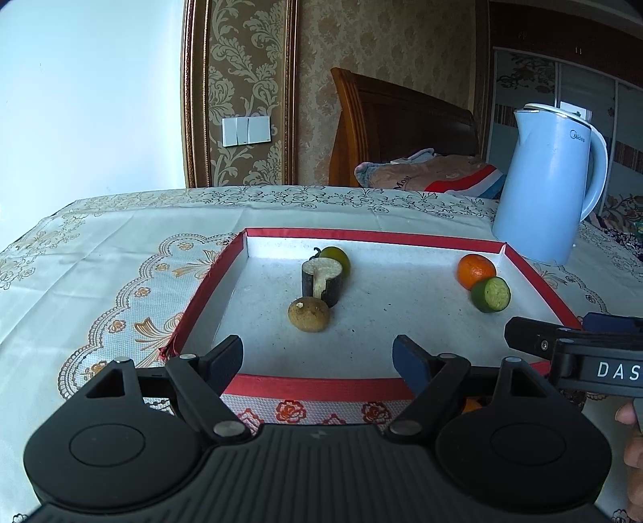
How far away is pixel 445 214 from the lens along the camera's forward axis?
1.652ft

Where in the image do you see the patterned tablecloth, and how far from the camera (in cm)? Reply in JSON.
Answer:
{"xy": [100, 281], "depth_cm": 27.2}

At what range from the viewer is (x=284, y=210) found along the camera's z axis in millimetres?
458

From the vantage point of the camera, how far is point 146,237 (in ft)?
1.22

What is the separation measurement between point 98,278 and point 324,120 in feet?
3.53

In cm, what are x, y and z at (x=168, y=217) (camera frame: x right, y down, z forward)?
(-23.7, -8.0, 43.3)

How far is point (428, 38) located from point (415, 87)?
0.41m

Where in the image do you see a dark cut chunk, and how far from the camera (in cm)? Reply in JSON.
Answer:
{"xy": [322, 281], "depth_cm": 24.3}

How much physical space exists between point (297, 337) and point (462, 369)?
15.4 cm

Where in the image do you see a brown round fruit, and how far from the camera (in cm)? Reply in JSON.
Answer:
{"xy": [309, 314], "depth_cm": 21.9}

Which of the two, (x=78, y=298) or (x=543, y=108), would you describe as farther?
(x=543, y=108)

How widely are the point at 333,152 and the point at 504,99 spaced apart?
2.85 metres

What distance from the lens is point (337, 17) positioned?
92.9 cm

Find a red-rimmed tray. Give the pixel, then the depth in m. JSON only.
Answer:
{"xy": [317, 387], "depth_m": 0.159}

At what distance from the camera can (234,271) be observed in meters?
0.28

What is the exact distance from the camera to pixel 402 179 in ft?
3.40

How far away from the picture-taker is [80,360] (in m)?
0.18

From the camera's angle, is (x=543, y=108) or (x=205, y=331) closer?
(x=205, y=331)

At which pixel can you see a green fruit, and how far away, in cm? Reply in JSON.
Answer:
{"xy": [335, 257], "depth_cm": 27.8}

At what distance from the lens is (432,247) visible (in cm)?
32.0

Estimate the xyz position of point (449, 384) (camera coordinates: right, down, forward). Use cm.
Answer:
(3.8, 3.4, 7.7)

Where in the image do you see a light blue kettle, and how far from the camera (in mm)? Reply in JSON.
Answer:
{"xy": [548, 183], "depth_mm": 322}

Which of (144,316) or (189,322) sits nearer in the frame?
(189,322)
